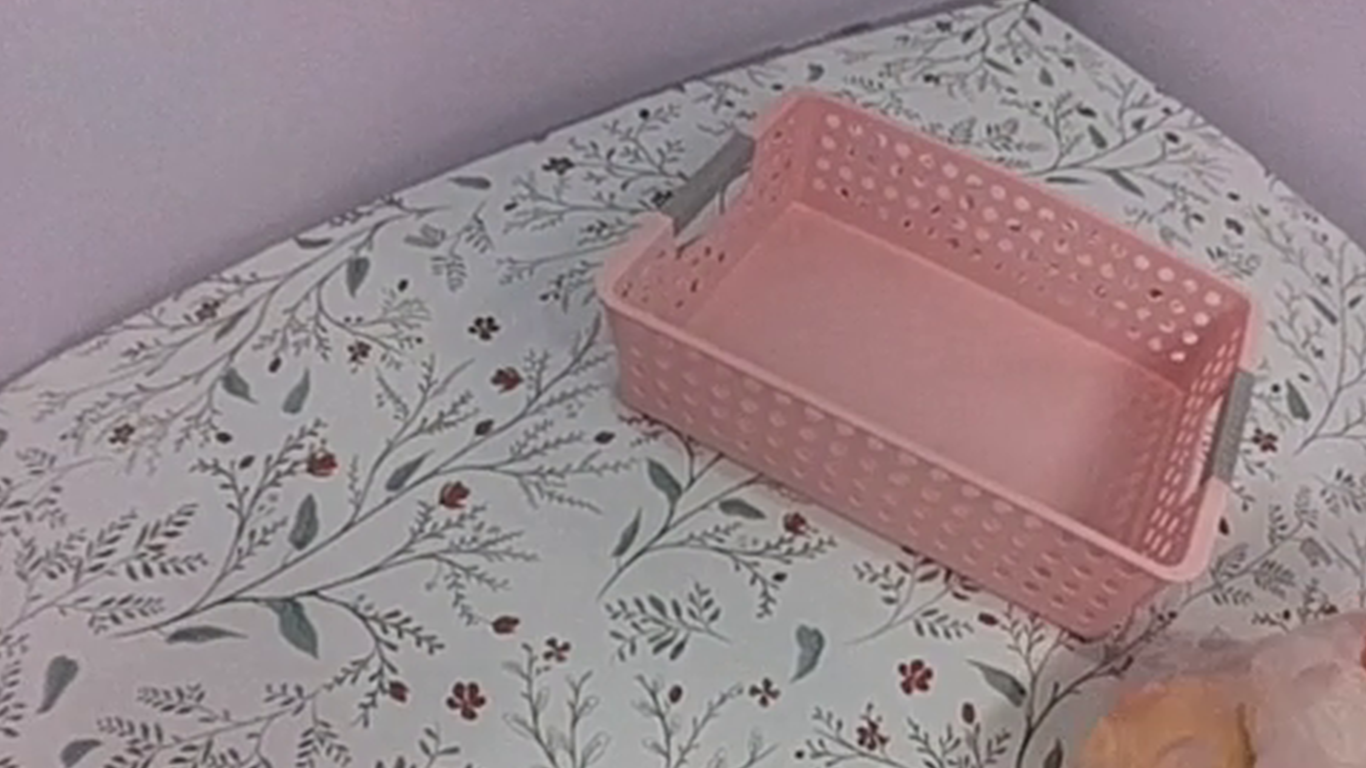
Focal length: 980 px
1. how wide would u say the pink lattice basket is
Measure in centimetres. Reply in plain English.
That'd be about 29.6 centimeters.
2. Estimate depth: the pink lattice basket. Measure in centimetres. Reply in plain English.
That's 54.2 centimeters.
